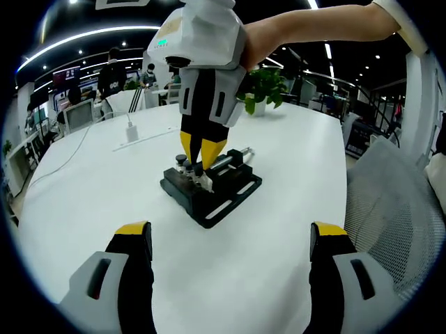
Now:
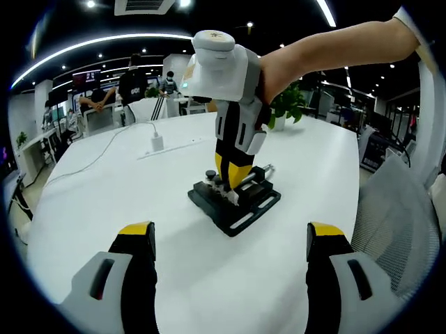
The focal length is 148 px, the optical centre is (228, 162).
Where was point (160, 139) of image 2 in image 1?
[134, 129]
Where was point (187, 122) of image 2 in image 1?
[165, 111]
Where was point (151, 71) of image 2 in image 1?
[131, 65]
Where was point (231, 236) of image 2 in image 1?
[206, 227]
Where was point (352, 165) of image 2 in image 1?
[337, 150]
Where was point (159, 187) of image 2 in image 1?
[131, 178]
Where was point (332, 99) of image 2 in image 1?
[314, 87]
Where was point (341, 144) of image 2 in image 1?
[325, 129]
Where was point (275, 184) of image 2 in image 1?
[255, 168]
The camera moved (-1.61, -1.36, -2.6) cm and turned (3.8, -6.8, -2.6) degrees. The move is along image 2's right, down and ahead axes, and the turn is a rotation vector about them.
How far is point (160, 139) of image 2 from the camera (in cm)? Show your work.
Same point in image 1: (134, 129)
Lens distortion: too large to triangulate
Depth by eye ≈ 46.9 cm
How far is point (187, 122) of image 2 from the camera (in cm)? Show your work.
Same point in image 1: (165, 111)
Lens distortion: too large to triangulate
Depth by eye ≈ 93.1 cm
